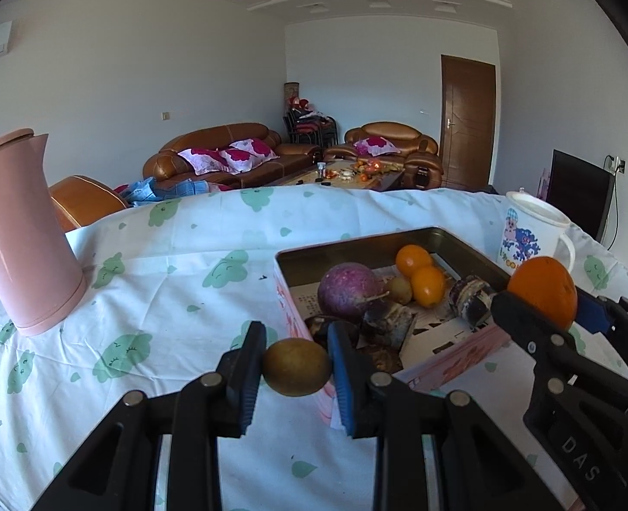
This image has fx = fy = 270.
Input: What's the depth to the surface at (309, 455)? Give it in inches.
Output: 4.9 in
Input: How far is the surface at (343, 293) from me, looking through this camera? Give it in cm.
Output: 19.4 cm
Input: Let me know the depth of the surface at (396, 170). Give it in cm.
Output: 222.1 cm
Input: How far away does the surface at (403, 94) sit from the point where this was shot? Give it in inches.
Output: 133.7 in
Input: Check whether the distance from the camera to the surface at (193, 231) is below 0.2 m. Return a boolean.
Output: false
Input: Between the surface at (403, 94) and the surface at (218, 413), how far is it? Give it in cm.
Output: 443.3 cm
